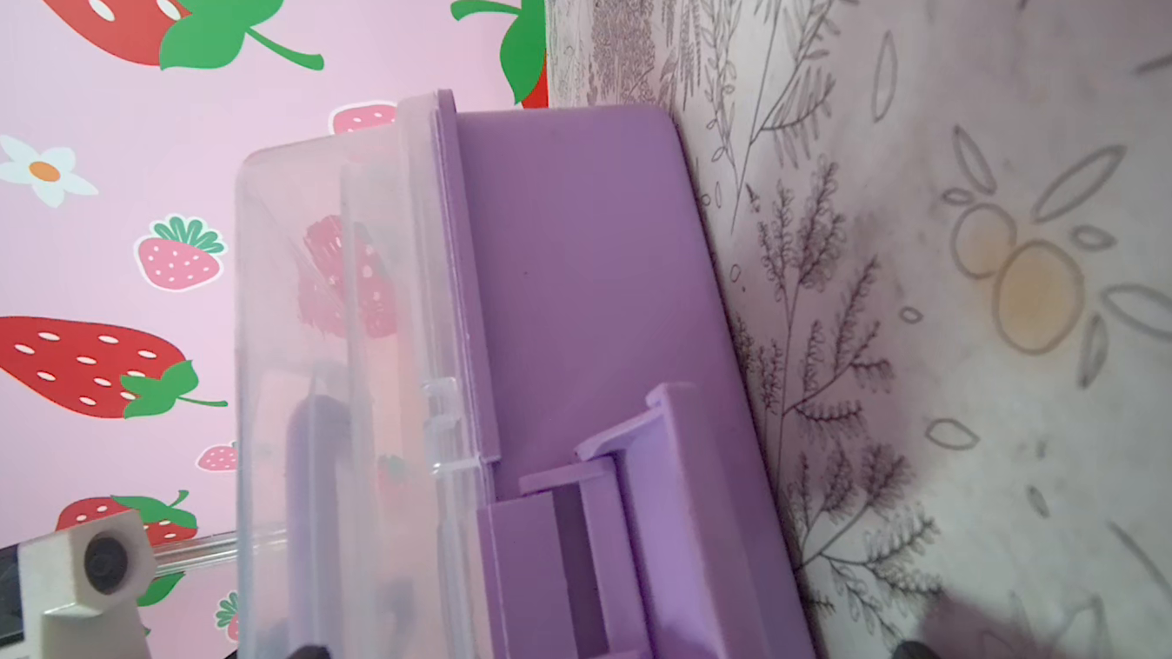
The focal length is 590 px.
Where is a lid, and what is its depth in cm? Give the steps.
Position in the image: (369, 437)
Opposite edges: (239, 516), (490, 485)
Apparent span = sqrt((490 - 239)**2 + (516 - 485)**2) = 253 px
Actual span ~ 5.9 cm
Depth = focal length * actual span / apparent span = 590 * 5.9 / 253 = 13.8 cm
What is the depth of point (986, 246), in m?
0.075
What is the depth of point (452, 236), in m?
0.150
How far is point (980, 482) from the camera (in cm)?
8.2
